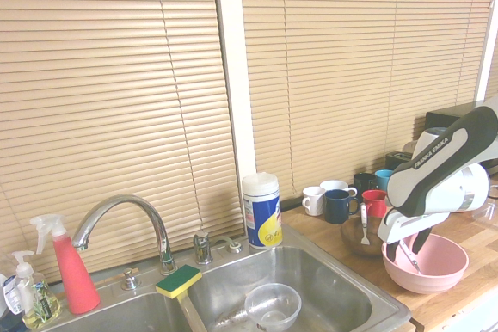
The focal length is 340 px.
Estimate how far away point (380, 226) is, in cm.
76.7
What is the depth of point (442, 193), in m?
0.592
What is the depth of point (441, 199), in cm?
59.4
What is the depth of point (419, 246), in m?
0.866
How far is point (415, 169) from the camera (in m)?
0.582
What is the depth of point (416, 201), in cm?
58.8
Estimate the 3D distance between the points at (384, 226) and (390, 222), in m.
0.020
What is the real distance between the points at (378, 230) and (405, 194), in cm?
19.3
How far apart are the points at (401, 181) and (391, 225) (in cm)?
16.0
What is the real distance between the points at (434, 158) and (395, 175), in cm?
10.1
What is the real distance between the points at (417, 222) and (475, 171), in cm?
20.2
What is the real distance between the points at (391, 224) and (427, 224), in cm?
12.6
